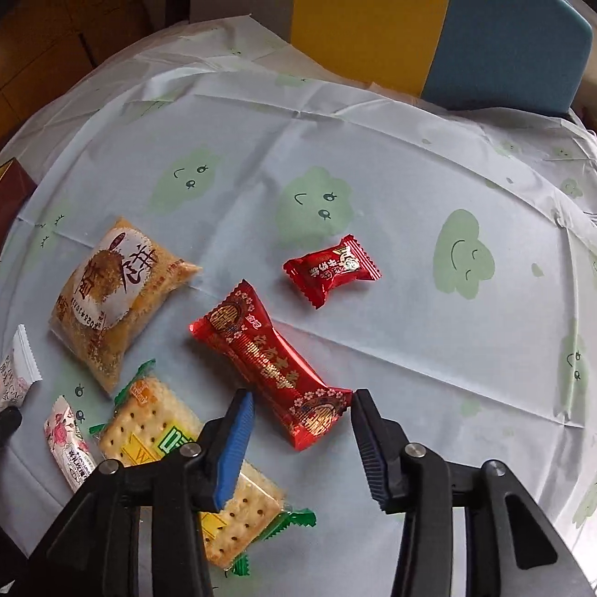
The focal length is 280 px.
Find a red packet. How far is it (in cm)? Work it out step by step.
Position in the image: (238, 328)
Opposite edges: (219, 304), (330, 427)
Size in pixels = sqrt((330 - 219)**2 + (427 - 304)**2) = 166 px
True size ~ 7.5 cm
Distance from the camera = focal length * true size / size in pixels = 280 * 7.5 / 166 = 12.7 cm
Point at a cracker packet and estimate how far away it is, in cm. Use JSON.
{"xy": [123, 283], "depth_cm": 12.2}
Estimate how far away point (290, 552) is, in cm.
10.5
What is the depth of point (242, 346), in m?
0.122
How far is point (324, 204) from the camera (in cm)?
16.1
